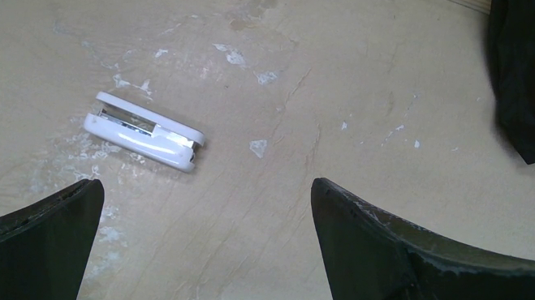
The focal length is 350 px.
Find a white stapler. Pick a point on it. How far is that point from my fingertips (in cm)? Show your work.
Where the fingertips would meet: at (205, 188), depth ≈ 14.8 cm
White stapler: at (133, 127), depth ≈ 30.2 cm
Ahead = object depth - fingertip depth = 30.2 - 14.8 = 15.4 cm
Right of the fingertips ≈ -7.0 cm
Down from the fingertips ≈ -2.6 cm
Total distance = sqrt(ahead^2 + right^2 + down^2) = sqrt(15.4^2 + (-7.0)^2 + (-2.6)^2) = 17.1 cm
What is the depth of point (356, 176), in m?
0.324
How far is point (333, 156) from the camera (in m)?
0.327
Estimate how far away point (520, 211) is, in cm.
31.9
